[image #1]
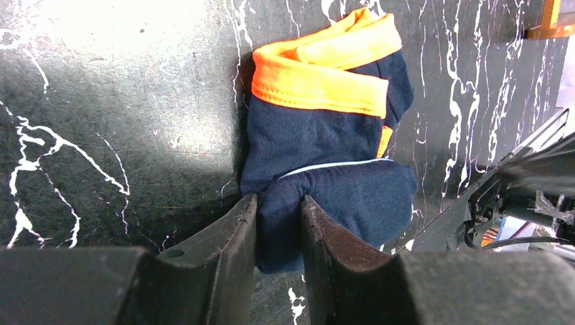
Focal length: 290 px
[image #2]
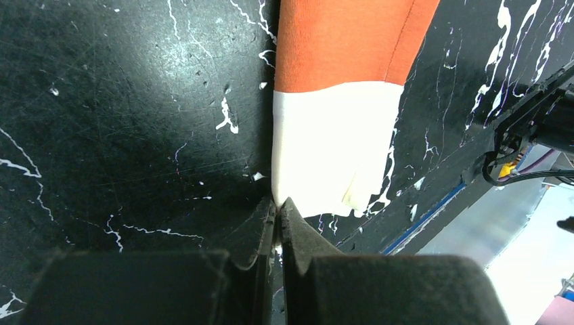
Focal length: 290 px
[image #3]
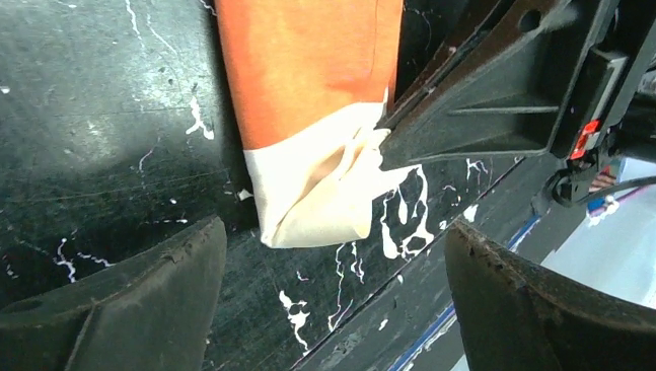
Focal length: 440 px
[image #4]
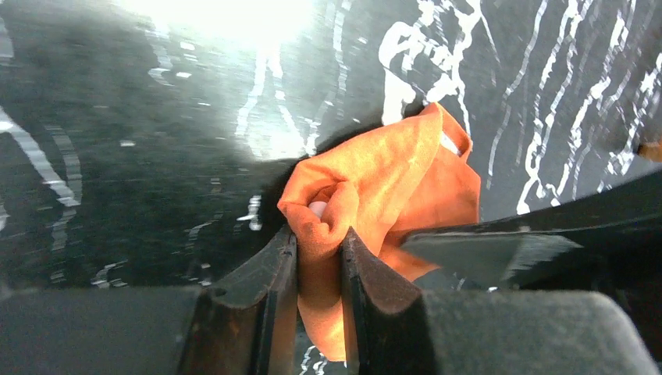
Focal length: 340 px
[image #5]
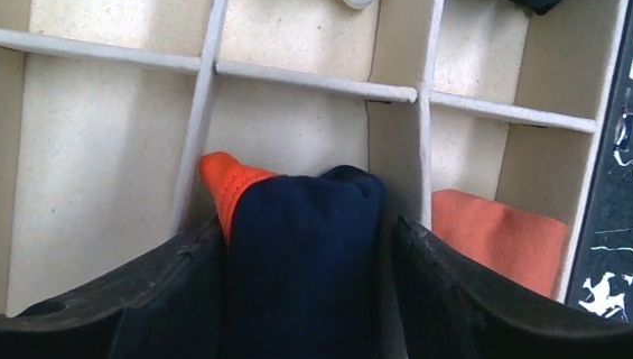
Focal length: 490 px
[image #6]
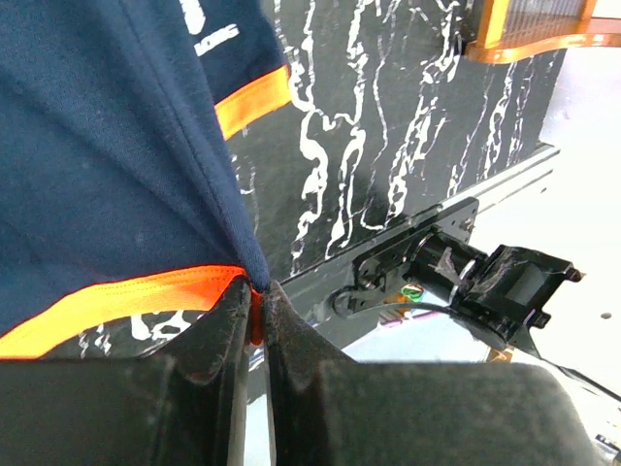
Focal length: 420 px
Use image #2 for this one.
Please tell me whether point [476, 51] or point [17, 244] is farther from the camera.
Point [476, 51].

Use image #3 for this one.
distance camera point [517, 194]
Looks like 12.9 inches.

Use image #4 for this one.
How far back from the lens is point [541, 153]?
Point [541, 153] sits about 9.5 inches away.

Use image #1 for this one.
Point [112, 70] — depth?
About 4.1 inches.

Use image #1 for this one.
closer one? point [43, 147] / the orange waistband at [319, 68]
Looks like point [43, 147].

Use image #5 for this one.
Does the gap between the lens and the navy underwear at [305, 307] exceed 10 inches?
nope

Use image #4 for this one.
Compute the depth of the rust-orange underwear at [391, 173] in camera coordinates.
Roughly 5.9 inches.

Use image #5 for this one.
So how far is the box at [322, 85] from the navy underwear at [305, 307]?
My estimate is 2.3 inches.

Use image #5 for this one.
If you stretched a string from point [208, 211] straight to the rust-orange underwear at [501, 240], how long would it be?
3.5 inches

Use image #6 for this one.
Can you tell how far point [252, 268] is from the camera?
Depth: 5.7 inches.

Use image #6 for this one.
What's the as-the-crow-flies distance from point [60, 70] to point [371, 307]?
It's about 14.4 inches.

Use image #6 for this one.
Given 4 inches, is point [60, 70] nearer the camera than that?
nope

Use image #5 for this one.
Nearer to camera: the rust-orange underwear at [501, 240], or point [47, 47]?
Point [47, 47] is closer to the camera.

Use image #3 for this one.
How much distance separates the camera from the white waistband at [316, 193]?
The depth is 6.9 inches.

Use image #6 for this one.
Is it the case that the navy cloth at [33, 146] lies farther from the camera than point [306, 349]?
yep

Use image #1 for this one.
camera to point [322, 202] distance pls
5.8 inches from the camera.

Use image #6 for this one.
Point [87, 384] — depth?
Its depth is about 1.2 inches.

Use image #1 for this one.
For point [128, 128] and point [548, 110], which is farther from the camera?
point [548, 110]

